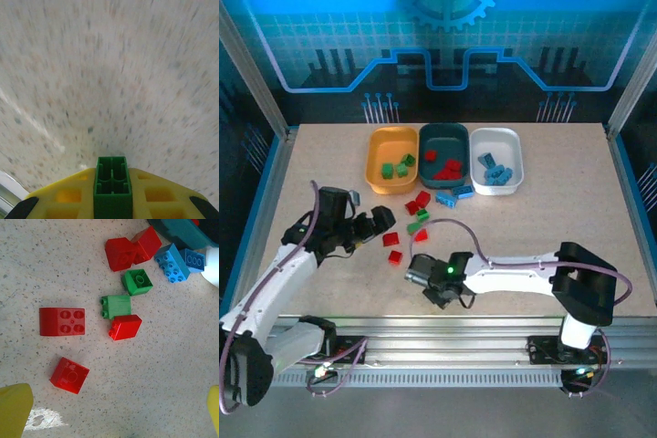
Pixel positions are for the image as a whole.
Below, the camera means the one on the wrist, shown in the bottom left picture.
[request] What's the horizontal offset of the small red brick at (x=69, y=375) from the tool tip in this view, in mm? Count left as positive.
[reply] 56
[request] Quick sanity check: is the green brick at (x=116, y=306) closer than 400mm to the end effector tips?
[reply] Yes
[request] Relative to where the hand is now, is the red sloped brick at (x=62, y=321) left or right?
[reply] left
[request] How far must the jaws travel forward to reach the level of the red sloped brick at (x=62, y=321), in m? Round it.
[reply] 0.11
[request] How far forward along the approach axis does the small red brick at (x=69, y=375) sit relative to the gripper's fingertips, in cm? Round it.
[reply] 9
